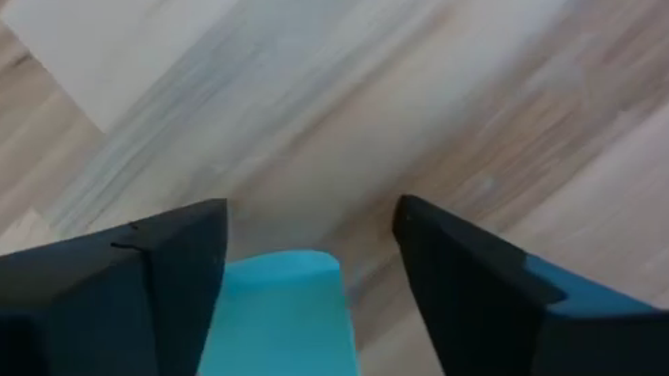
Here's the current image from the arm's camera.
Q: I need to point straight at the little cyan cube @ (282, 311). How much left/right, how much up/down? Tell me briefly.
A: 0.8 centimeters left and 2.2 centimeters down, then it's aligned.
